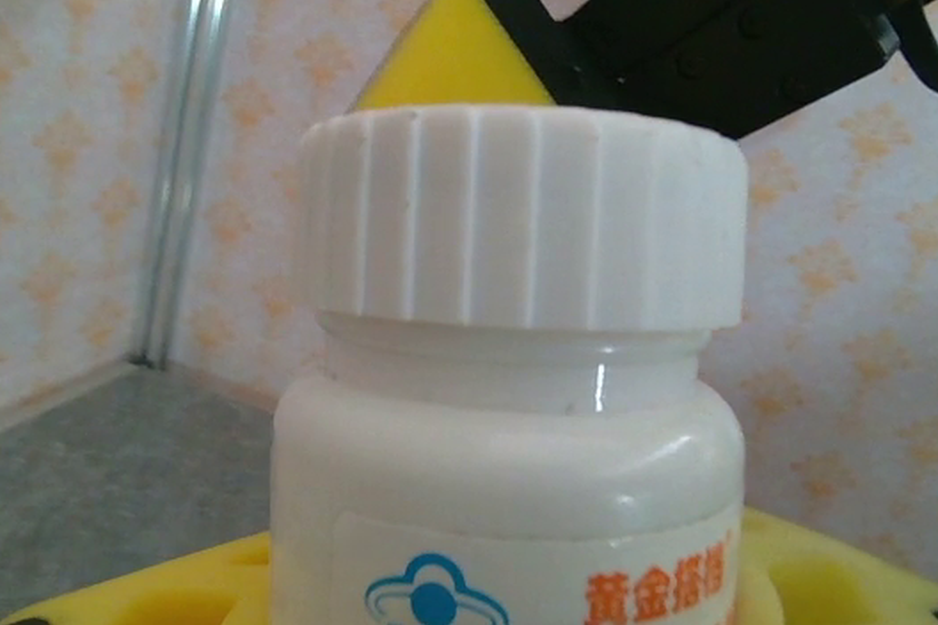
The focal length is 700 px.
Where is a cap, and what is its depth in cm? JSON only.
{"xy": [478, 215], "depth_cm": 4.7}
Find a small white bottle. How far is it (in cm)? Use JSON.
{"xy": [507, 464], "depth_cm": 4.6}
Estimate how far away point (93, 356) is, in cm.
69.9
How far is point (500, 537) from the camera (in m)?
0.046
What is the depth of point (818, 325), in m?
0.622
